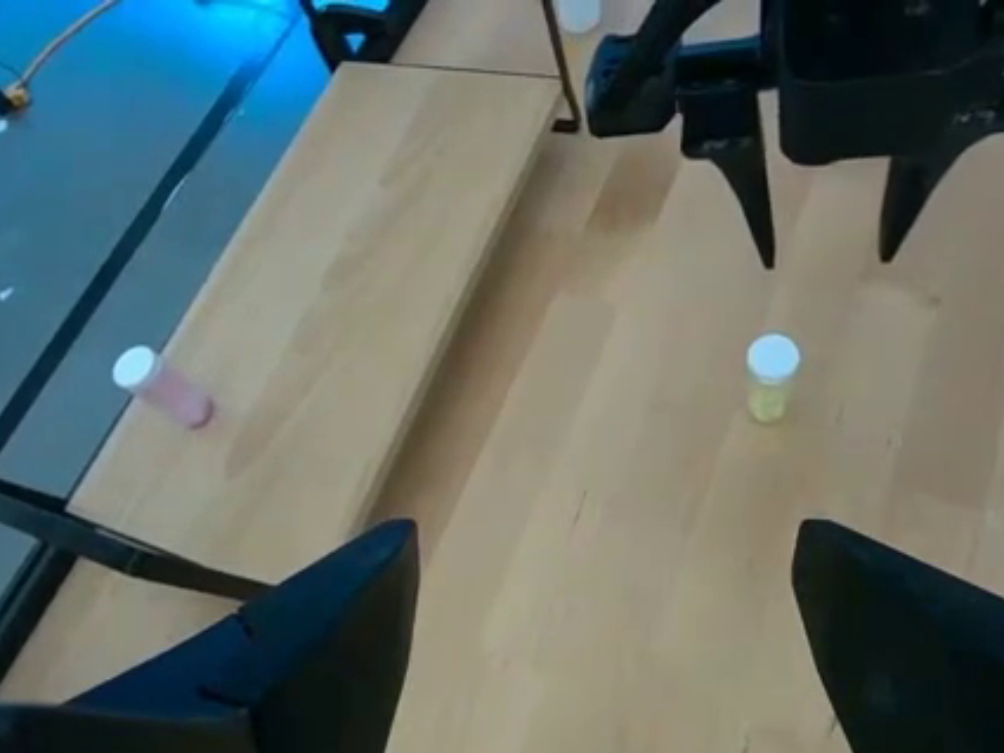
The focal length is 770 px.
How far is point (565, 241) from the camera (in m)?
0.549
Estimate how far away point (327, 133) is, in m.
0.586
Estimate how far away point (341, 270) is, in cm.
52.4
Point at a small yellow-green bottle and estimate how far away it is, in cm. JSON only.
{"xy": [771, 352], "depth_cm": 40.8}
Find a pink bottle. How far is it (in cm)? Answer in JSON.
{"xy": [145, 376], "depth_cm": 44.1}
